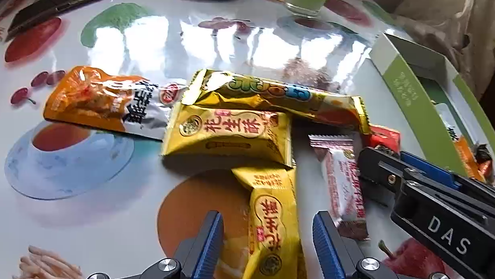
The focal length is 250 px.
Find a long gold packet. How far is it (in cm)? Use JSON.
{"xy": [279, 96], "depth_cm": 15.3}
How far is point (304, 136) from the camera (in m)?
0.172
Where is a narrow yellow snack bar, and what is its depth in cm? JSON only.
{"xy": [273, 238], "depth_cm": 11.2}
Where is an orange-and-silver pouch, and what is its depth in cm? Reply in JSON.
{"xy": [108, 103], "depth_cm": 13.7}
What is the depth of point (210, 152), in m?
0.136
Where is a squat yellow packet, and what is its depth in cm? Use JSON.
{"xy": [227, 136], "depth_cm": 13.3}
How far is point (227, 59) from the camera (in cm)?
19.4
